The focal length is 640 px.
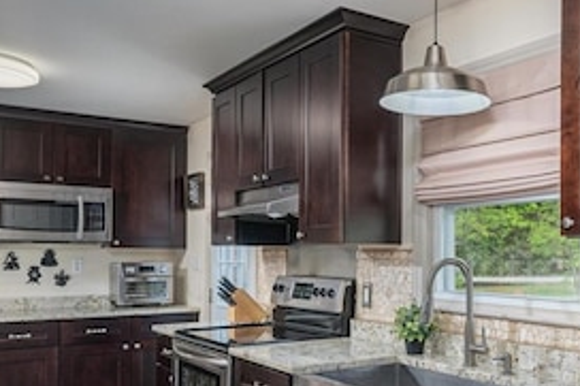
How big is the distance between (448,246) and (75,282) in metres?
3.77

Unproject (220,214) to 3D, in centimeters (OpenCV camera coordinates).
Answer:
(-38, 14, 404)

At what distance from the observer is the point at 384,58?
3.00 m

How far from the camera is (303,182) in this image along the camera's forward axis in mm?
3160

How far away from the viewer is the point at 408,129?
117 inches

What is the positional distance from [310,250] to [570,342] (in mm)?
2017

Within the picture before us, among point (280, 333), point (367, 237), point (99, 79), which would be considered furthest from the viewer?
point (99, 79)

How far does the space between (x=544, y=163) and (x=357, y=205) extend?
921 mm

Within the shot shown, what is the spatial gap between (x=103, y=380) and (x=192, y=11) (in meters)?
3.04

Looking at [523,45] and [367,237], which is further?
[367,237]

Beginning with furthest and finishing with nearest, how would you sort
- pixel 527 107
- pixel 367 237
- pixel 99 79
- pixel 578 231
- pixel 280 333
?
1. pixel 99 79
2. pixel 280 333
3. pixel 367 237
4. pixel 527 107
5. pixel 578 231

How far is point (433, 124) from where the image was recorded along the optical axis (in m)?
2.81

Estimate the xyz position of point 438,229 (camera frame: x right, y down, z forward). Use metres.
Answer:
(0.67, 0.16, 2.83)

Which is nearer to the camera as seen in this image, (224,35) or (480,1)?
(480,1)

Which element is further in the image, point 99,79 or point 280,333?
point 99,79

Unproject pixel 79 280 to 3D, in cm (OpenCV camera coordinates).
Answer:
(-163, 73, 570)

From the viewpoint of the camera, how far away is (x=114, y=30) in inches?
134

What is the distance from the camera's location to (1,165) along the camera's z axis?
205 inches

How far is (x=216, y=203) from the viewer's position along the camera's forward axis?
4.13 metres

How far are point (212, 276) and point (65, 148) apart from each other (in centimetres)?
143

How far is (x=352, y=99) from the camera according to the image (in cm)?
289

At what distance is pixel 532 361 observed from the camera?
210 centimetres

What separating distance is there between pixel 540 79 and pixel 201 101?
3.03m
